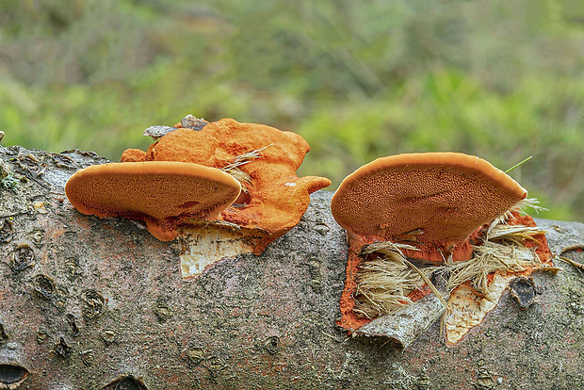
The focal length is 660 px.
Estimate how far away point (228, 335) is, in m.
0.228
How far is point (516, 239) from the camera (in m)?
0.253
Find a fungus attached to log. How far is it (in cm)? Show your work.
Position in the image: (196, 213)
Edge pixels: (70, 198), (330, 181)
Span in pixels = √((330 − 70)² + (198 − 181)²) = 261 px
Physical span ≈ 9.2 cm
Depth = focal length × physical span / span in pixels = 660 × 9.2 / 261 = 23.3 cm
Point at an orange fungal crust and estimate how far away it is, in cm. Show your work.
Position in the image: (152, 193)
Edge pixels: (65, 191), (238, 195)
Span in pixels = √((238 − 65)² + (195 − 191)²) = 173 px
Physical span ≈ 5.5 cm
Depth = focal length × physical span / span in pixels = 660 × 5.5 / 173 = 21.0 cm
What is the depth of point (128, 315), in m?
0.222
